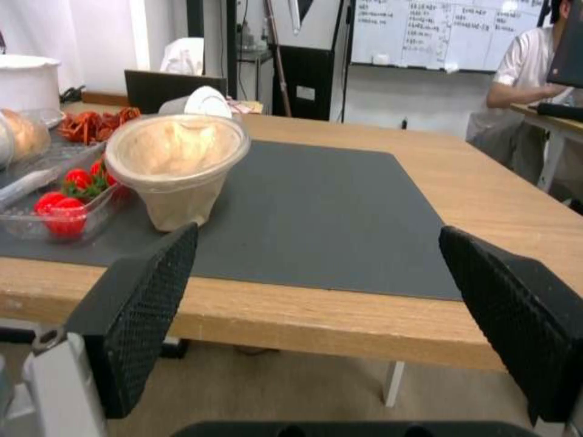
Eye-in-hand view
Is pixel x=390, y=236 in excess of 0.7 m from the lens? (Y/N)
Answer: N
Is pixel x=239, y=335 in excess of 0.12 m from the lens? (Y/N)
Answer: Y
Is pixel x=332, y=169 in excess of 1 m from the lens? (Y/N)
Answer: N
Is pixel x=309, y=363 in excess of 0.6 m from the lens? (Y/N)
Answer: Y
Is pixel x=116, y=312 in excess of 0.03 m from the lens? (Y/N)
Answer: Y
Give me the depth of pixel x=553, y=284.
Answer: 8.1 cm
